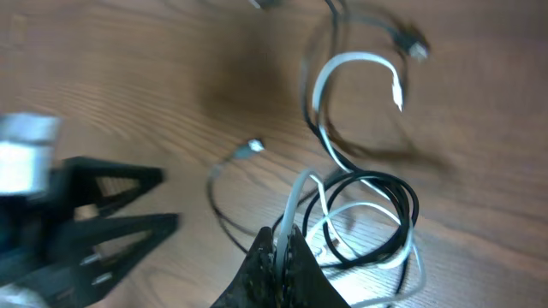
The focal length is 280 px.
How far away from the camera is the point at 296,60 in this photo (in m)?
0.326

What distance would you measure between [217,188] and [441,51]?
0.306 metres

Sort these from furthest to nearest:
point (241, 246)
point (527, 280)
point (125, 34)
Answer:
point (125, 34), point (241, 246), point (527, 280)

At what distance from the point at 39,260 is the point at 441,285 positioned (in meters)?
0.322

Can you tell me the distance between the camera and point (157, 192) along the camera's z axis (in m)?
0.453

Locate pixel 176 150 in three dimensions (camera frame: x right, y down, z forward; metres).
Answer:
(-0.146, -0.004, 0.428)

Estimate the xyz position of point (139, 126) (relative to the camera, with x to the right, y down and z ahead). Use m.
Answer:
(-0.225, -0.045, 0.472)

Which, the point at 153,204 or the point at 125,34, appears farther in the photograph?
the point at 125,34

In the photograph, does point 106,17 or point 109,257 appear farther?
point 106,17

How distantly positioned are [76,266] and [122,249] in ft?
0.093

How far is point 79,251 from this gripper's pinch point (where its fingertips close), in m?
0.149

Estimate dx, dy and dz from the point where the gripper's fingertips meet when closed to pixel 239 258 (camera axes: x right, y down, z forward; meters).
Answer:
(-0.043, 0.108, 0.279)

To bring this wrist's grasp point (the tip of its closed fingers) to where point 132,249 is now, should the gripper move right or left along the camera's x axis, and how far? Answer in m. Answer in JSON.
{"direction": "left", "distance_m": 0.102}

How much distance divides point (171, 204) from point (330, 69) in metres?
0.310

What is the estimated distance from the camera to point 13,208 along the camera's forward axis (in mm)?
187

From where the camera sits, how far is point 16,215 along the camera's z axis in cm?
18.7

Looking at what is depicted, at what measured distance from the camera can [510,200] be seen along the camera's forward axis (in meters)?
0.232

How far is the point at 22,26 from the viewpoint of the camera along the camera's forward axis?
689 mm

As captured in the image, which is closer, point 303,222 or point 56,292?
point 56,292

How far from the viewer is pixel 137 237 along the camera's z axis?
202 mm

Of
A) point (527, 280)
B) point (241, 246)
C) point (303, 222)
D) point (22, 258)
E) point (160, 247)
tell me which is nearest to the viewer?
point (22, 258)

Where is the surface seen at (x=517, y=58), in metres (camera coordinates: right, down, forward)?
(0.204, -0.078, 0.228)

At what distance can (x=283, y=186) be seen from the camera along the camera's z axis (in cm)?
33.8

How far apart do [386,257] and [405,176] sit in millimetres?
85

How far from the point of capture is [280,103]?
0.338m

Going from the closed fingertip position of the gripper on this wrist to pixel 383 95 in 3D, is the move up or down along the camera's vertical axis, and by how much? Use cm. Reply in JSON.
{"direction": "up", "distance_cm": 9.3}
